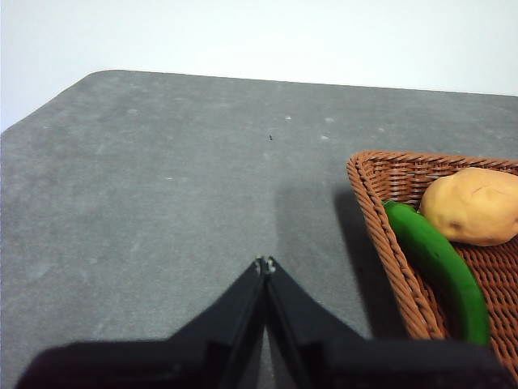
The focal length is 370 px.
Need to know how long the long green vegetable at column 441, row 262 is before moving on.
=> 12.4 cm
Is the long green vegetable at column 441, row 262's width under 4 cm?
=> yes
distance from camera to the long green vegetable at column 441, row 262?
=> 26.6 cm
